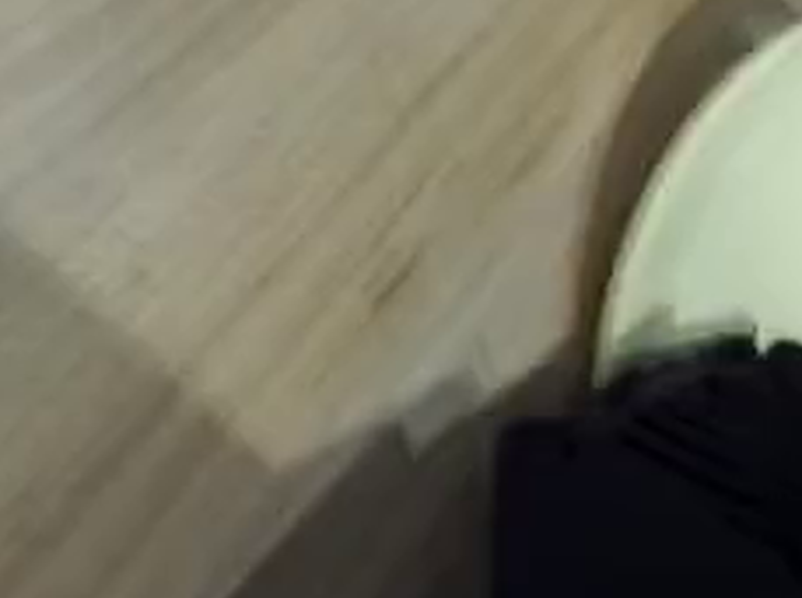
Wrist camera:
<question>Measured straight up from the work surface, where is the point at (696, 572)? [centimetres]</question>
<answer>Approximately 4.9 cm</answer>
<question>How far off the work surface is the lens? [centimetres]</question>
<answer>Approximately 9.8 cm</answer>
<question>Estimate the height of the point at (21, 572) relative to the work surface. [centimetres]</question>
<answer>Approximately 0.0 cm</answer>
